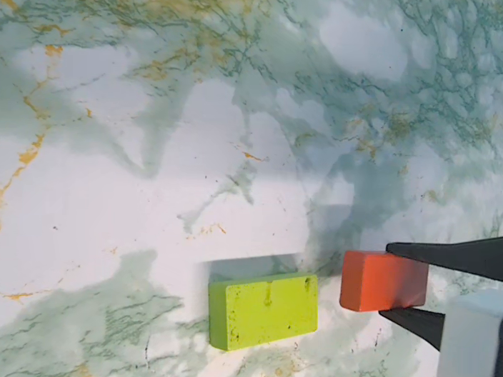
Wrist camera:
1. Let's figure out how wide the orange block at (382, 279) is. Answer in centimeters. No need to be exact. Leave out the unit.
3
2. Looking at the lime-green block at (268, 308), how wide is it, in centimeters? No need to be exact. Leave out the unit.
3
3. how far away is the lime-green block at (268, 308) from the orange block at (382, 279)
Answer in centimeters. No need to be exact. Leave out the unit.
7
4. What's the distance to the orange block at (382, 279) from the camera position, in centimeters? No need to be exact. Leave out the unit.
26
